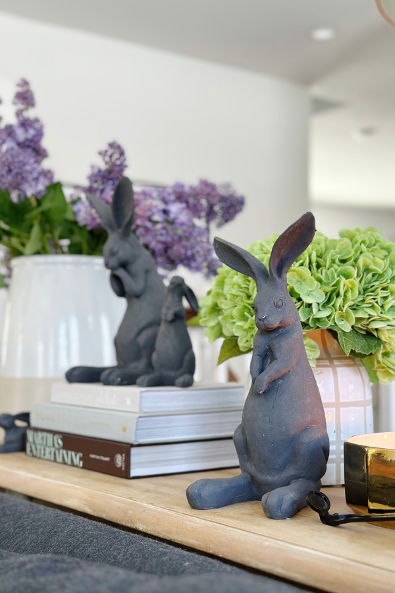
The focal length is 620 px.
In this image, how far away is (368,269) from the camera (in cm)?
75

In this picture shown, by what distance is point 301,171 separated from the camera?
13.5ft

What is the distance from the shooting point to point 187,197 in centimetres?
117

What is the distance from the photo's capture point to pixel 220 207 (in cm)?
121

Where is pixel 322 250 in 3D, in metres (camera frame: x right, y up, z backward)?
(0.16, 0.06, -0.77)

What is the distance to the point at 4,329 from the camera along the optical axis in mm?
1201

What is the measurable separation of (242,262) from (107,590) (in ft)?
1.24

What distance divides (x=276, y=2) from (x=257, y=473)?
2946mm

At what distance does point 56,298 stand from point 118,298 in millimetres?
123

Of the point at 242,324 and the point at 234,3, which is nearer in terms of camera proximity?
the point at 242,324

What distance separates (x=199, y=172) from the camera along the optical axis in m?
3.69

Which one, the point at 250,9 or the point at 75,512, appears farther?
the point at 250,9

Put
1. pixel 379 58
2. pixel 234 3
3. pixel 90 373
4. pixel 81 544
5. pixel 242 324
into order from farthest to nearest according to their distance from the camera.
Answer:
pixel 379 58 → pixel 234 3 → pixel 90 373 → pixel 242 324 → pixel 81 544

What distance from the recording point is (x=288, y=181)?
4031mm

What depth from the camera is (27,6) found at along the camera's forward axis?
3092 mm

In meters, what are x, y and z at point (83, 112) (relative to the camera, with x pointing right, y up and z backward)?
(-0.61, 0.99, -3.32)

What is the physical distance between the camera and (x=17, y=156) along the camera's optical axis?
112 cm

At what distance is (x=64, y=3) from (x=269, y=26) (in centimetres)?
108

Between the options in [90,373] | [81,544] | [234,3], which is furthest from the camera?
[234,3]

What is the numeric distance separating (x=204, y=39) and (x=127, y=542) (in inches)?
132

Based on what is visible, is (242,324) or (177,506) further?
(242,324)

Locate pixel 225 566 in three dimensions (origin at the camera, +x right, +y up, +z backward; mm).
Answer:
(21, -203, -462)

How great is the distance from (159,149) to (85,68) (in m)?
0.59
